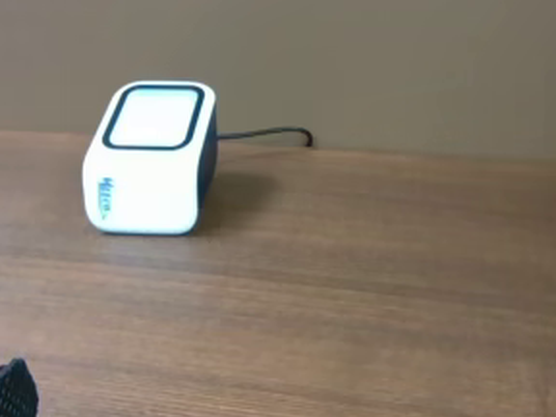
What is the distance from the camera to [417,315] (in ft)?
1.35

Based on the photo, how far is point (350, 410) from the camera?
0.34 metres

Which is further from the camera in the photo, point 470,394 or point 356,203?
point 356,203

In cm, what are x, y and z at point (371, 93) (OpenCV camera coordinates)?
(9.4, -11.4, 61.3)

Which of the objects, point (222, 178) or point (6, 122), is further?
point (6, 122)

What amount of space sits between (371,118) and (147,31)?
242 mm

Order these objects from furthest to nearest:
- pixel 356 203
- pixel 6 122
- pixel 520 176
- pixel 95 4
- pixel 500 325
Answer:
pixel 6 122
pixel 95 4
pixel 520 176
pixel 356 203
pixel 500 325

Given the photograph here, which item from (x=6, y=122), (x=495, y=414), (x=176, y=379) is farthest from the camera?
(x=6, y=122)

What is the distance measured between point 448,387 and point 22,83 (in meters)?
0.56

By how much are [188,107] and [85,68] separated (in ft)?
0.64

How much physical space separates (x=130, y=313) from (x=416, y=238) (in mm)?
221

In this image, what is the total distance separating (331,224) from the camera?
0.52m

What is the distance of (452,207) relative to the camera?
1.757ft

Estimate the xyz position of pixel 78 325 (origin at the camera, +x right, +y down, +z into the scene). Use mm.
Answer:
(-125, 74, 417)

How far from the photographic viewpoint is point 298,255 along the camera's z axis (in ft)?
1.56

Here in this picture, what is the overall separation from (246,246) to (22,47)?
1.186 feet

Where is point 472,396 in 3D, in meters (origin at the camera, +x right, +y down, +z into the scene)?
(0.108, 0.104, 0.345)

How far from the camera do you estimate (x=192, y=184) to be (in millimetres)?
487

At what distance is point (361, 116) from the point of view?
0.63 meters

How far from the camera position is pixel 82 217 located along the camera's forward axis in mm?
541

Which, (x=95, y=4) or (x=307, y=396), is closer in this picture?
(x=307, y=396)

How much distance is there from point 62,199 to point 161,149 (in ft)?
0.42

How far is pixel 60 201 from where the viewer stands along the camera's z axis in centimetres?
56.7
